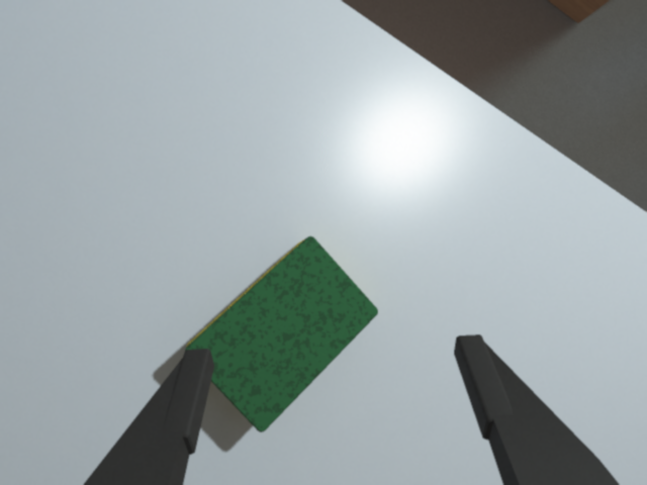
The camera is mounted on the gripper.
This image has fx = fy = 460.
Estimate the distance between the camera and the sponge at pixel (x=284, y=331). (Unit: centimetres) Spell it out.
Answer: Twenty-nine centimetres
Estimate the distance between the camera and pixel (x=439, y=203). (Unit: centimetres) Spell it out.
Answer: Thirty-seven centimetres
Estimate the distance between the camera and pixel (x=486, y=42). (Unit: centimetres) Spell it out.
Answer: One hundred forty-two centimetres
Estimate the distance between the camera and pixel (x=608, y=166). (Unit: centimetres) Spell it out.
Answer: One hundred forty-eight centimetres
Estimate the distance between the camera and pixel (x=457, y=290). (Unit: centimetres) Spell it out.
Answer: Thirty-seven centimetres
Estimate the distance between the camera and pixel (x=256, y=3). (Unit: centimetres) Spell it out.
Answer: Thirty-five centimetres
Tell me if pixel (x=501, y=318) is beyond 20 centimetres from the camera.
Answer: Yes
